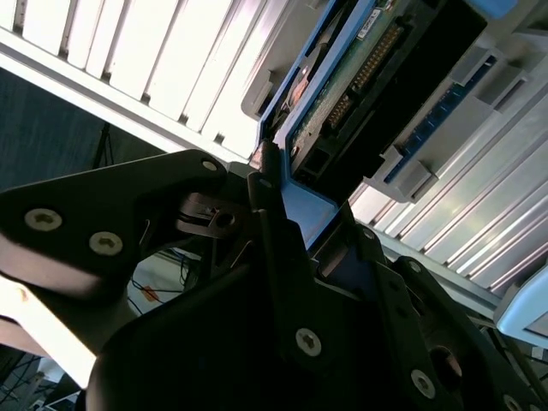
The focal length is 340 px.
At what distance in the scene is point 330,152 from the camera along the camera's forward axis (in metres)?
0.125

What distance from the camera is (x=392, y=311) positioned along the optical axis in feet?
0.273

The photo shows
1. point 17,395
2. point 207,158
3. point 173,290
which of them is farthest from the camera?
point 17,395

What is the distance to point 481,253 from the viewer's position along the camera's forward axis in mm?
413

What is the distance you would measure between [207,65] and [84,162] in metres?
1.179

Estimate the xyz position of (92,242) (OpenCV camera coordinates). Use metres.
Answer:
(-0.036, 0.008, 0.068)

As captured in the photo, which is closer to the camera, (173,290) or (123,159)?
(123,159)

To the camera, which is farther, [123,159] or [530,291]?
[123,159]

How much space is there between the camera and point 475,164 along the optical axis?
0.351 meters

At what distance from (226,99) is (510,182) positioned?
312 mm

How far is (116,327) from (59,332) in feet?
0.033

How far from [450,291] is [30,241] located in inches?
19.27

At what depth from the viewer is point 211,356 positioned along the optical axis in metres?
0.060

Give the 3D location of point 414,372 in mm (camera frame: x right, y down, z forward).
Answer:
(29, 35, 70)

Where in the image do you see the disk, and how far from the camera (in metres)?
(338, 95), 0.120 metres

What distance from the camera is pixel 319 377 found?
0.062m

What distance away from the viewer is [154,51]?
1.000ft

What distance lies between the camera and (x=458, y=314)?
0.337 feet
